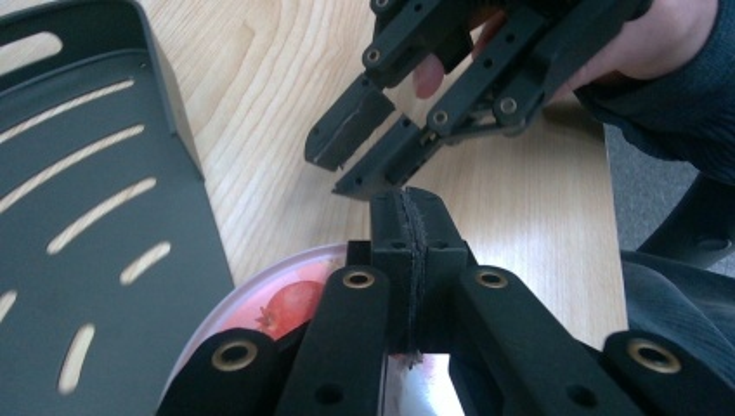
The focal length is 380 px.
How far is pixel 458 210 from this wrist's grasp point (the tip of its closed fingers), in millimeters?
96

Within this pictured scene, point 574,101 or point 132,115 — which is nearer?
point 132,115

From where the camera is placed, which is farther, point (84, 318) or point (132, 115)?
point (132, 115)

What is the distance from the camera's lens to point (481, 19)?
0.523ft

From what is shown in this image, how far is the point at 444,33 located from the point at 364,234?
98 mm

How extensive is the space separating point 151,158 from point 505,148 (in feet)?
0.661

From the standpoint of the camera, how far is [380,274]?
0.250 ft

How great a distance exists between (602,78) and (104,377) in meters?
0.264

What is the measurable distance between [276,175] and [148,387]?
0.112 metres

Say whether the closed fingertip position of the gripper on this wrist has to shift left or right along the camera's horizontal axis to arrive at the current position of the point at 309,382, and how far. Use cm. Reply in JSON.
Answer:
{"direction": "left", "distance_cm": 1.7}

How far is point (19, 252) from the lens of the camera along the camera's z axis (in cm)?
17.5

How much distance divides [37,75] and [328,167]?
20.3 cm

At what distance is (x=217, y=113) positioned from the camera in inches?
8.90

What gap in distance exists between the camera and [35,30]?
0.211m

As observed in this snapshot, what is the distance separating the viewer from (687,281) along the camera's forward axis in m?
0.267

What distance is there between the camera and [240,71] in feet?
0.804

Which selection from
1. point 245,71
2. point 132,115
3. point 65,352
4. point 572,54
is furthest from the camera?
point 245,71

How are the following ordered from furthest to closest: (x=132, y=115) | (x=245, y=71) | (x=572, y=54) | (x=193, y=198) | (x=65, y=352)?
(x=245, y=71) → (x=132, y=115) → (x=193, y=198) → (x=65, y=352) → (x=572, y=54)

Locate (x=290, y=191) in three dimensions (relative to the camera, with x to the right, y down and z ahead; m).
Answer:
(-0.041, -0.009, 0.201)

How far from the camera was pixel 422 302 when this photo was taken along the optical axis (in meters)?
0.082

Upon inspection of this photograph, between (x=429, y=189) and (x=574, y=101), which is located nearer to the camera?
(x=429, y=189)

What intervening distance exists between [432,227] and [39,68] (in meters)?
0.265

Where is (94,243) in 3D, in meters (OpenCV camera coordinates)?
(-0.131, 0.017, 0.180)

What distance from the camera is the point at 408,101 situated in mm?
239

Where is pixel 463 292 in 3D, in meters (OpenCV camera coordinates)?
(0.018, 0.016, 0.071)

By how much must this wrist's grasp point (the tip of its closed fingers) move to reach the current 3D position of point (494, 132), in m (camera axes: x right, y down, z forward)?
(0.035, -0.034, 0.018)

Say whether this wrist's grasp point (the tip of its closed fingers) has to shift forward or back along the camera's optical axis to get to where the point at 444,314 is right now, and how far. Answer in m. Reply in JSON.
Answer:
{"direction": "back", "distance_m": 0.030}
